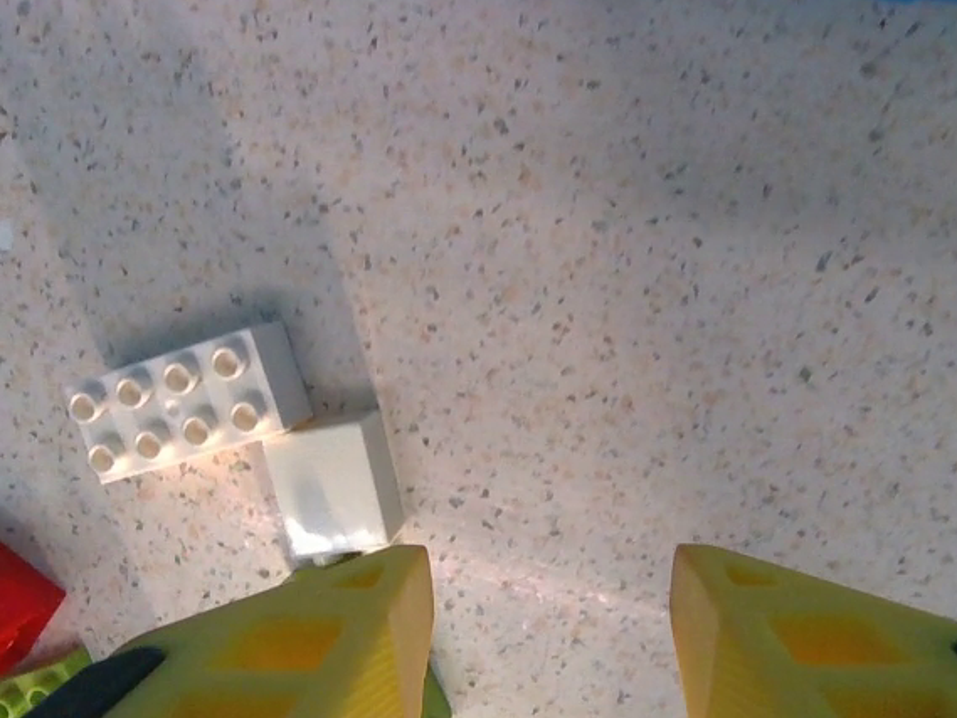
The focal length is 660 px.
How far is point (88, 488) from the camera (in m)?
0.219
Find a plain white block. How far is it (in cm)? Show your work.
Location: (337, 485)
Endpoints: (278, 504), (396, 472)
Size in the image = sqrt((396 - 278)^2 + (504 - 472)^2) = 122 px
True size ≈ 3.5 cm
Depth = focal length * true size / size in the image = 660 * 3.5 / 122 = 18.9 cm
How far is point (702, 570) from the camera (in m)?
0.080
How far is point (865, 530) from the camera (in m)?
0.190
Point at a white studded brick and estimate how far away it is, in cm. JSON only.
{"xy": [182, 401], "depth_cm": 19.0}
